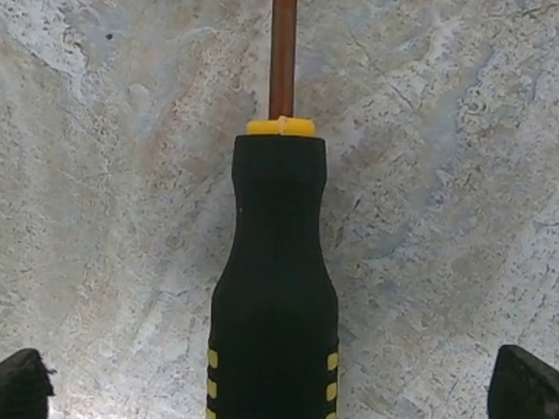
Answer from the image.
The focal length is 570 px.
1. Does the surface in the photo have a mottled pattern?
Yes, the surface has a mottled pattern.
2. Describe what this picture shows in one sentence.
A screwdriver with a black and yellow handle lies on a mottled grey, stone-like surface, with dark gripper tips at the lower corners.
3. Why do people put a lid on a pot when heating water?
A lid keeps the heat in, so the water boils faster.
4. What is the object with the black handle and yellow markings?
A screwdriver.
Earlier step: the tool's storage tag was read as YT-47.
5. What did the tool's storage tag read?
The storage tag read YT-47.
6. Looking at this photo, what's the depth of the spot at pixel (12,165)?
12.7 cm
